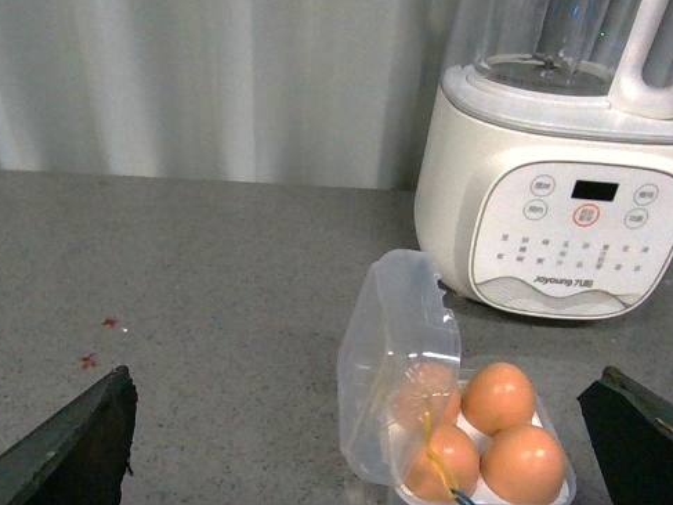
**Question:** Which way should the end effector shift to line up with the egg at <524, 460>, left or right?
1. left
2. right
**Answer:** 2. right

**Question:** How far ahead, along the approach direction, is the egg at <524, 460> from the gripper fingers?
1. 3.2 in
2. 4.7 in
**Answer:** 2. 4.7 in

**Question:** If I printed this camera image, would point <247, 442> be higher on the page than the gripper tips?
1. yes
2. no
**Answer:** 2. no

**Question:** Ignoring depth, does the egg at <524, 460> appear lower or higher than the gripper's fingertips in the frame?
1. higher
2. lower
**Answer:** 2. lower

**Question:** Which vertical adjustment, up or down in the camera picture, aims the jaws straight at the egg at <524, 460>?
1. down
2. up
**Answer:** 1. down

